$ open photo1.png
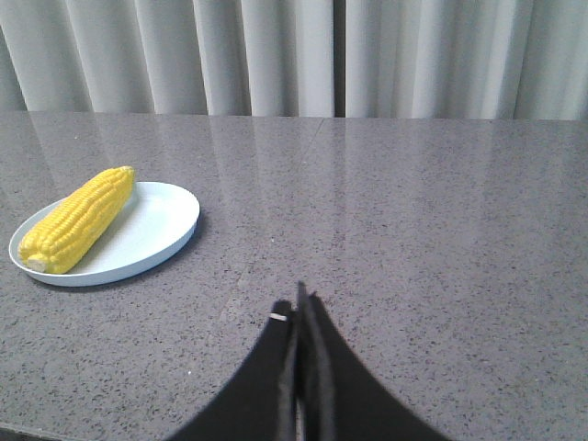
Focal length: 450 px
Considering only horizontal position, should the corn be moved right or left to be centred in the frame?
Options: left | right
right
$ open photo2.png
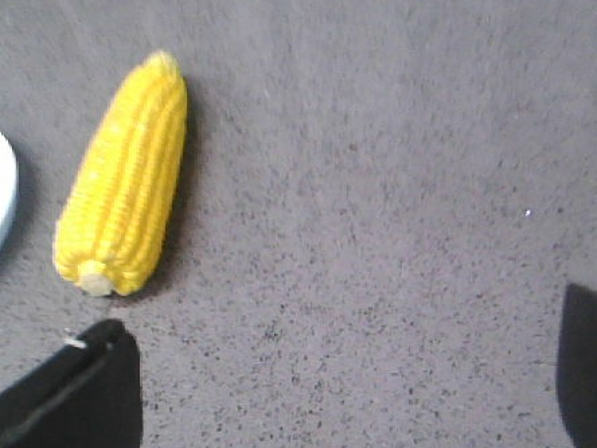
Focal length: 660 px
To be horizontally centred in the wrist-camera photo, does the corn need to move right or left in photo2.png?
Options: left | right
right
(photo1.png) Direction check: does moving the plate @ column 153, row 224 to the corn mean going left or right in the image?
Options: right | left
left
